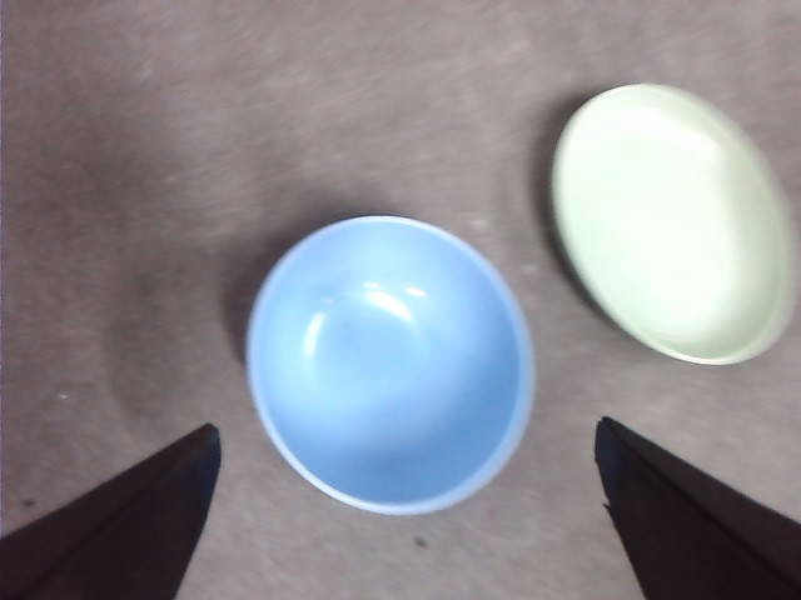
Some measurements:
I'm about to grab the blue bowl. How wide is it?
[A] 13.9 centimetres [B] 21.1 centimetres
A
